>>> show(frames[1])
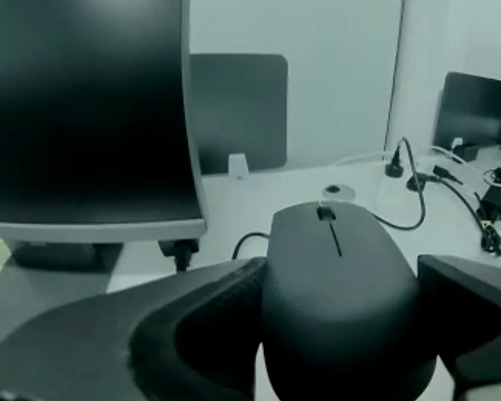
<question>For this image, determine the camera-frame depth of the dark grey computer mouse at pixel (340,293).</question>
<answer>About 7.7 centimetres.</answer>
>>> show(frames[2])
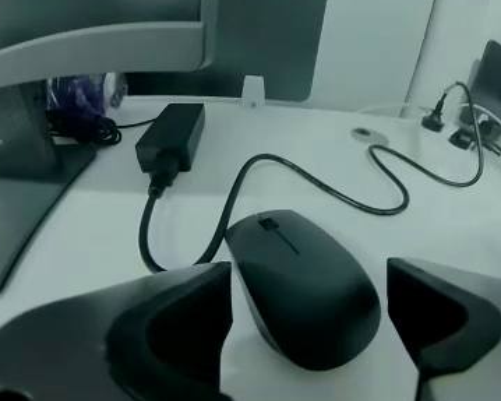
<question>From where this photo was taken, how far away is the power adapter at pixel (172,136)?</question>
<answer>It's roughly 21.1 centimetres from the lens.</answer>
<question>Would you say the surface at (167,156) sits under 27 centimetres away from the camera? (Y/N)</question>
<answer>Y</answer>
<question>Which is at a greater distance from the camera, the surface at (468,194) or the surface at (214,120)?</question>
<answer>I'd go with the surface at (214,120).</answer>
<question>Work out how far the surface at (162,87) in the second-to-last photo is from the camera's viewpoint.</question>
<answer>Roughly 14.7 centimetres.</answer>
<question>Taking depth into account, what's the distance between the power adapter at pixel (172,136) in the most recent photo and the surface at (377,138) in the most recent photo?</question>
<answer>It's about 29.4 centimetres.</answer>
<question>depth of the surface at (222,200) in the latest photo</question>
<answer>I'd say 18.5 centimetres.</answer>
